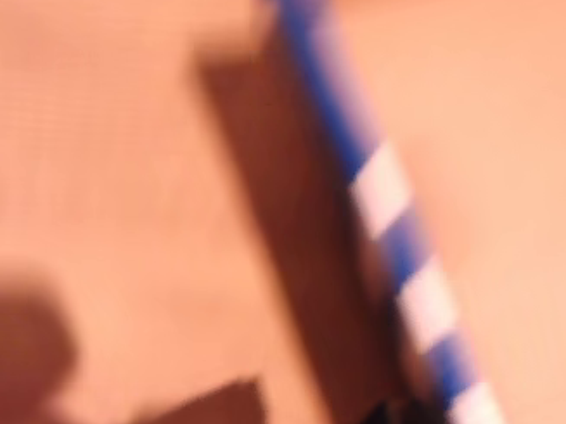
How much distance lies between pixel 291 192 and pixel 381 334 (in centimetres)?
5.4

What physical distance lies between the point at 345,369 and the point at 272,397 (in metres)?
0.026

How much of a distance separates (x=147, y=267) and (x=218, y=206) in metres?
0.030

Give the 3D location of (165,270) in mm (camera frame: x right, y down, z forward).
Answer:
(-32, 17, 223)

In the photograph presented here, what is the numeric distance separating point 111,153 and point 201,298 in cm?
4.9

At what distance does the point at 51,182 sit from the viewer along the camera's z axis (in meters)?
0.222

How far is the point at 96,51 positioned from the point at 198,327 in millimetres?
89

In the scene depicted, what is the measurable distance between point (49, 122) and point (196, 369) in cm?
8.0

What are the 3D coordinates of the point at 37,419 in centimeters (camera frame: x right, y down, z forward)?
(-5.8, 5.0, 19.4)

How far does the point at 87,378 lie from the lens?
0.666 feet

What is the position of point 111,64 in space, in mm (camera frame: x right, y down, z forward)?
(-50, -44, 245)

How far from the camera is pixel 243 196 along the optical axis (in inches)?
9.61

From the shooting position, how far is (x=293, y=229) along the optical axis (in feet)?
0.809

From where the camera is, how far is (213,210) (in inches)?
9.37

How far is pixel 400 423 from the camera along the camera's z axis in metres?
0.118

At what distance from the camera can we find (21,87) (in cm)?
23.0

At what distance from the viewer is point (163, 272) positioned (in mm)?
223

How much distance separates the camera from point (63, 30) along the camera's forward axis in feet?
0.799
